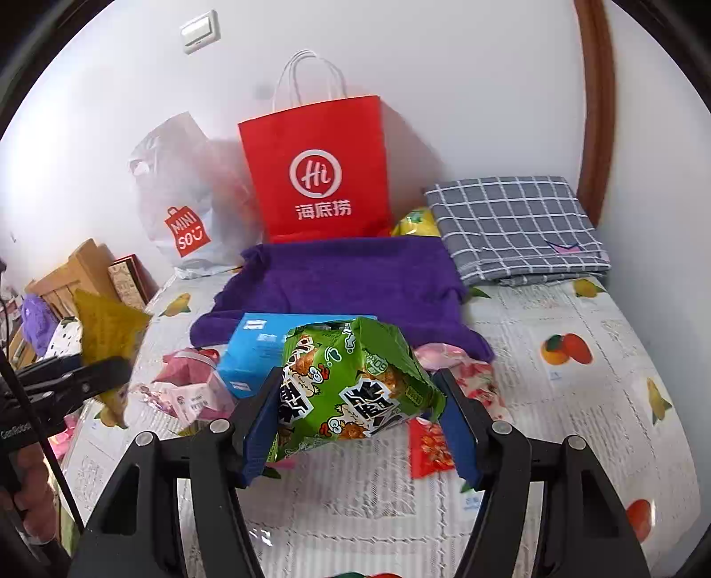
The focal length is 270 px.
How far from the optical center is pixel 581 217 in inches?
16.35

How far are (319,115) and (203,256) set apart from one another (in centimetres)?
33.5

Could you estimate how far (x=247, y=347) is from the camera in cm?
26.0

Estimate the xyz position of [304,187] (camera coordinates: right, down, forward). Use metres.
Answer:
(-0.094, -0.190, 0.418)

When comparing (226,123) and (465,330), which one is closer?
(465,330)

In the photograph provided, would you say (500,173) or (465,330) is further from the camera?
(500,173)

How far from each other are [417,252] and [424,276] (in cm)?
5.5

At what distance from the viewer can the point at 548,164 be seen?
0.432 m

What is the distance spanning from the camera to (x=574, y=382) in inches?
9.17

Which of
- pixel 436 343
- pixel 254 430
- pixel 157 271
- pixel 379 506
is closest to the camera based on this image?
pixel 254 430

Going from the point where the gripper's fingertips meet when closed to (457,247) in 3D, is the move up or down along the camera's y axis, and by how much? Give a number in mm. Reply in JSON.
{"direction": "up", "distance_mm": 119}

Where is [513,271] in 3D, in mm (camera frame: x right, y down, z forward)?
(219, -44, 350)

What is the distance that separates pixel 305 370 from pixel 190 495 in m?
0.242

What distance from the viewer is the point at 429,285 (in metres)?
0.377

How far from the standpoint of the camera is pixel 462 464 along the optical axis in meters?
0.070

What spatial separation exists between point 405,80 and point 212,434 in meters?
0.546

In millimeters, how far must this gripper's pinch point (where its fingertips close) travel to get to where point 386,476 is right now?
137

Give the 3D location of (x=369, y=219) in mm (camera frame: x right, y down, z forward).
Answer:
(14, -140, 450)

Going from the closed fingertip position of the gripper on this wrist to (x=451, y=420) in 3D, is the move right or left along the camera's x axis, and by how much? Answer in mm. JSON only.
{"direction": "right", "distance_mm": 30}

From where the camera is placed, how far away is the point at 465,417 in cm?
7.6

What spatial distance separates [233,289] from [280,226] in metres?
0.149

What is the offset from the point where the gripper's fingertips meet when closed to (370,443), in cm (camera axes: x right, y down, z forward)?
(0.7, 9.4, 10.1)

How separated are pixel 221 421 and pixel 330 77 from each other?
1.743 ft

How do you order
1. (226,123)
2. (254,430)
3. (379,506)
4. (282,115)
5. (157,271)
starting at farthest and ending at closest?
(157,271) → (226,123) → (282,115) → (379,506) → (254,430)

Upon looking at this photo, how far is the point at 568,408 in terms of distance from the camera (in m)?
0.213

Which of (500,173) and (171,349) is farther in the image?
(500,173)

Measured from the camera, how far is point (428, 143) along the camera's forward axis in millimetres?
449
